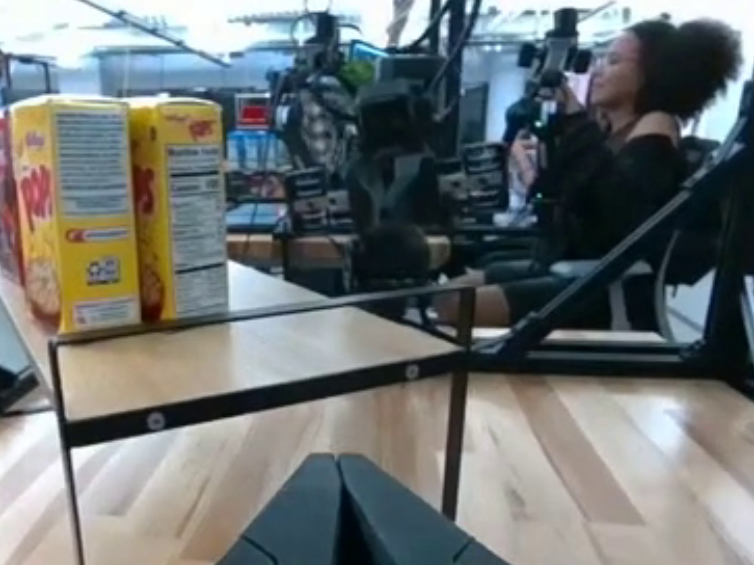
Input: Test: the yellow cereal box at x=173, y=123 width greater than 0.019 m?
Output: yes
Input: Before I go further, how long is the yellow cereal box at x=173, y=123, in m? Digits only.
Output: 0.116
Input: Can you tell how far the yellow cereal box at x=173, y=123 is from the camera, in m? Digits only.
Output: 0.350
